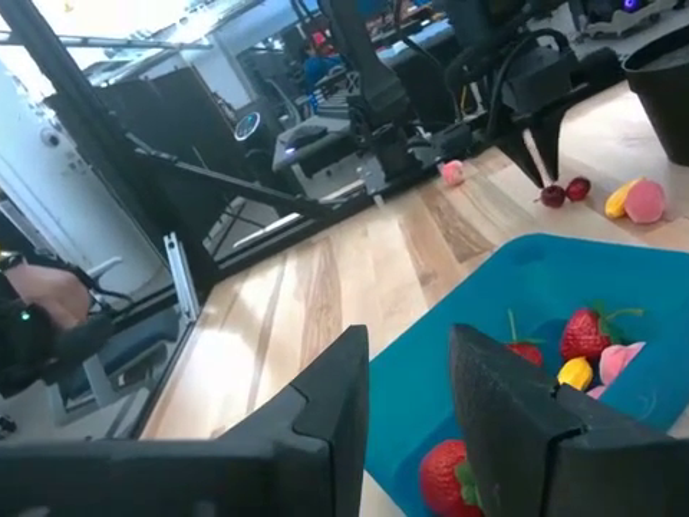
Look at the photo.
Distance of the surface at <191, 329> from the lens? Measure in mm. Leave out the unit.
661
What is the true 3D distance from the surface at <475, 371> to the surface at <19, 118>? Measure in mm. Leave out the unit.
4251
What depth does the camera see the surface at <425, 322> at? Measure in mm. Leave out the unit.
288
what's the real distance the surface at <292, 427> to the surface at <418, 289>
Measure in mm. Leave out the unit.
404
